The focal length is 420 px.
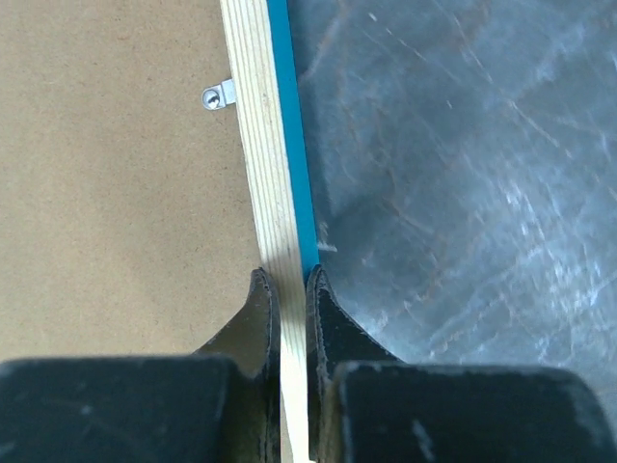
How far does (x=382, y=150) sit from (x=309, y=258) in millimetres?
44

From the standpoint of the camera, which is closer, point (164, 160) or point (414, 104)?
point (414, 104)

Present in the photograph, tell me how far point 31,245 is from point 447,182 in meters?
0.19

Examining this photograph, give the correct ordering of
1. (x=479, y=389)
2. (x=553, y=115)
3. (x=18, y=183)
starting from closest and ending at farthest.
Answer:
1. (x=479, y=389)
2. (x=553, y=115)
3. (x=18, y=183)

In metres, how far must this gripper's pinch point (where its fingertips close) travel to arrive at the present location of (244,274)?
0.03

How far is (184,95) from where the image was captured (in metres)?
0.15

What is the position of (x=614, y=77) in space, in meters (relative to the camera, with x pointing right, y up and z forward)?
(0.088, 0.044, 0.120)

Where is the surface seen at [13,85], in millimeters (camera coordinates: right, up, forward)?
(-126, 62, 174)

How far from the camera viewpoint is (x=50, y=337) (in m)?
0.21

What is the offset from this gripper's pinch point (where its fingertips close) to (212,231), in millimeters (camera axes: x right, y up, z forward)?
(-34, 17, 16)

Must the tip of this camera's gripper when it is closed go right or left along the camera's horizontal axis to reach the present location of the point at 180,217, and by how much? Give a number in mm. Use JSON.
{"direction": "left", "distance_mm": 48}

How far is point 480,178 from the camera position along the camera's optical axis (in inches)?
5.35

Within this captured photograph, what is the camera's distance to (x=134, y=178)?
16.9 centimetres

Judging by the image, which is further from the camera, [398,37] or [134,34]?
[134,34]

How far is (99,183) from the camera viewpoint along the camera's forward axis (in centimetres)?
17.5

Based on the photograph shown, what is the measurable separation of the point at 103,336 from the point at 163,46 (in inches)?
5.23

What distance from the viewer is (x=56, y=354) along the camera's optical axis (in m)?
0.21

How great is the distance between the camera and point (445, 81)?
132 mm

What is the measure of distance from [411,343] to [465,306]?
0.081 ft

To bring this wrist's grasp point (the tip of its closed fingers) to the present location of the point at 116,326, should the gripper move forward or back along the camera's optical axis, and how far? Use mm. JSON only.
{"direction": "forward", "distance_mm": 42}

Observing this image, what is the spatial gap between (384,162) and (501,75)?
4.4 cm

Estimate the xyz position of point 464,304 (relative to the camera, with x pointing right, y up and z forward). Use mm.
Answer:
(55, -26, 147)

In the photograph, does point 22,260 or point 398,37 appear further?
point 22,260

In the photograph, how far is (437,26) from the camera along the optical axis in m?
0.13

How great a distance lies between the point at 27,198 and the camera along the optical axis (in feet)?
0.62

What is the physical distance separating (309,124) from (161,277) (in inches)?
3.58

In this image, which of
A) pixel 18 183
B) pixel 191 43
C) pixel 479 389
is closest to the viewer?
pixel 479 389
